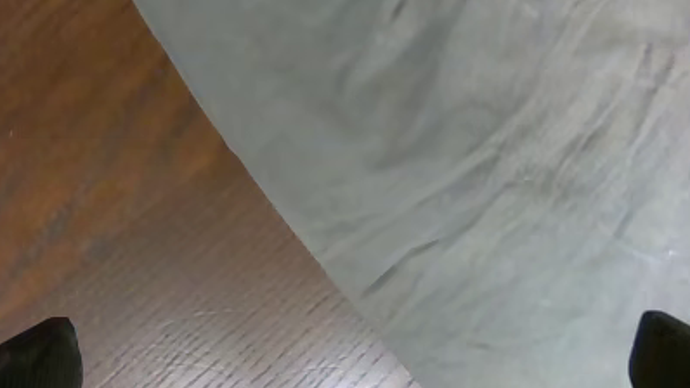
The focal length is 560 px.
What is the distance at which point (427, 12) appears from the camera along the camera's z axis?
0.768 ft

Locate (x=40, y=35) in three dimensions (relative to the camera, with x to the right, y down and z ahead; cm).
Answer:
(-13.0, -6.8, 23.6)

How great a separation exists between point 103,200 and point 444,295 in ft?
0.550

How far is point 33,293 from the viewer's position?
0.252m

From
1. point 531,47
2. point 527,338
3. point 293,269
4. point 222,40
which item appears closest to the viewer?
point 222,40

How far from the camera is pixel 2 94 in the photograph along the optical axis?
0.776ft

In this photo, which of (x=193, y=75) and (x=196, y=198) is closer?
(x=193, y=75)

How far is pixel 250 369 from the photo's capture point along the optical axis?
0.277 metres

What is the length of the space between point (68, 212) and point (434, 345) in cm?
18.6

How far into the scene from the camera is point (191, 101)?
0.253 m

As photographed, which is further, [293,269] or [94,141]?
[293,269]

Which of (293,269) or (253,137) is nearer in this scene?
(253,137)

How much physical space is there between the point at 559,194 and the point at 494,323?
7.4 cm

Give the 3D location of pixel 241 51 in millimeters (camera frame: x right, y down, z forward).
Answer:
(-43, -59, 230)

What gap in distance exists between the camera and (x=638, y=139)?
28.7cm

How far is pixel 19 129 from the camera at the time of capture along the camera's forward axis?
0.240 meters

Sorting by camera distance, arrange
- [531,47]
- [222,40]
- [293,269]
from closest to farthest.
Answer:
[222,40] < [531,47] < [293,269]

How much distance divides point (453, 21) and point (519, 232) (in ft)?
0.362

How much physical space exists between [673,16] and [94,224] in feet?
0.972

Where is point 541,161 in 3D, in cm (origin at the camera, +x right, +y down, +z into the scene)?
(9.6, -1.6, 27.2)

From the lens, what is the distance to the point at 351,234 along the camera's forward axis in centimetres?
26.8

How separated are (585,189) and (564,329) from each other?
3.05 inches

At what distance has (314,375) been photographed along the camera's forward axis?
0.933ft
